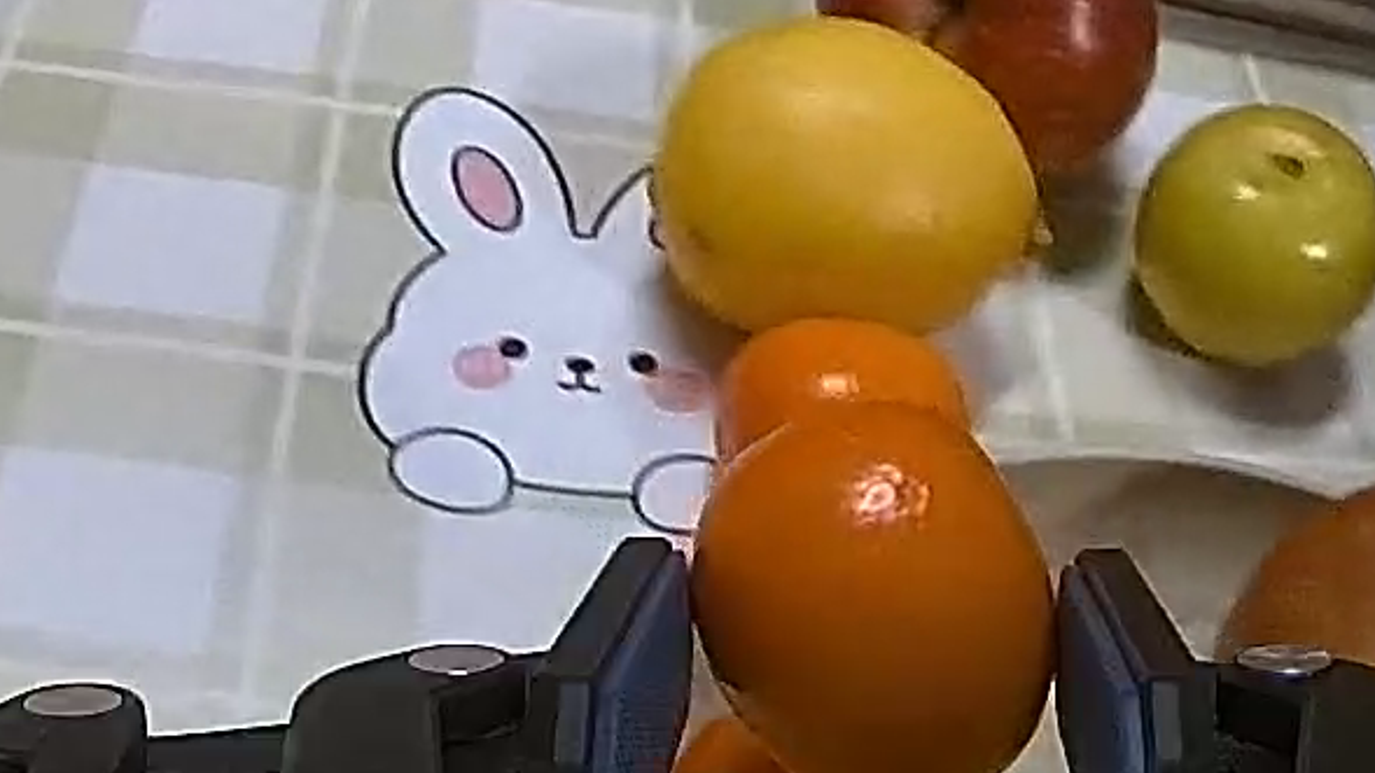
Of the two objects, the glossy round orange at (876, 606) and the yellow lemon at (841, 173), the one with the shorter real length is the glossy round orange.
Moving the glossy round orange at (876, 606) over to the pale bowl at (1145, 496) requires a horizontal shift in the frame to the right.
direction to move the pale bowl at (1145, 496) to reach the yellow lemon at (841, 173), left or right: left
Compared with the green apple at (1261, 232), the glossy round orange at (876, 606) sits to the left in the photo.
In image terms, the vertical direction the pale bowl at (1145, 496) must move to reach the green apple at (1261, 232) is up.
